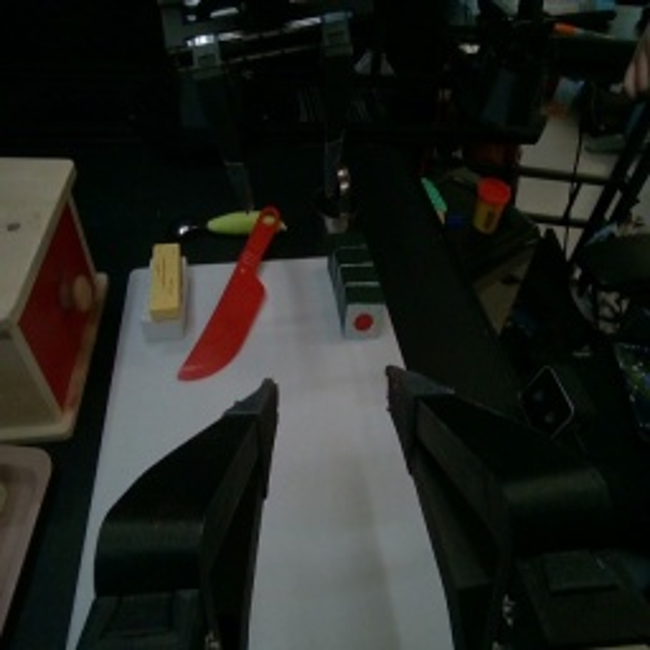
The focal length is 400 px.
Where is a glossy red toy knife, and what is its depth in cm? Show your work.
Position in the image: (232, 321)
Edges: (225, 292), (257, 309)
Span in the image = sqrt((257 - 225)^2 + (309 - 292)^2) = 36 px
Actual span: about 3.6 cm
Depth = focal length * actual span / span in the image = 400 * 3.6 / 36 = 40.0 cm
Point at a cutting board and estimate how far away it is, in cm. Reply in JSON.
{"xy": [346, 559], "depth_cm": 30.0}
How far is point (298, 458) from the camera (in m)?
0.34
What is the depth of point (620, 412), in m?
0.38
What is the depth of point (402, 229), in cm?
52.5
